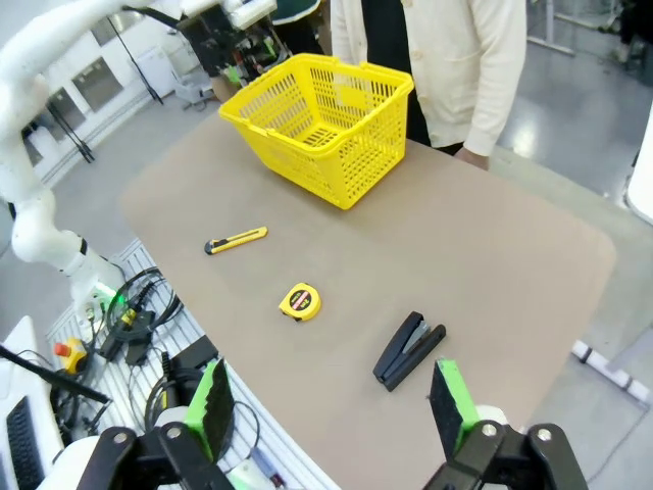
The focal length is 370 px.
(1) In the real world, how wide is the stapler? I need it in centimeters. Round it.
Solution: 5
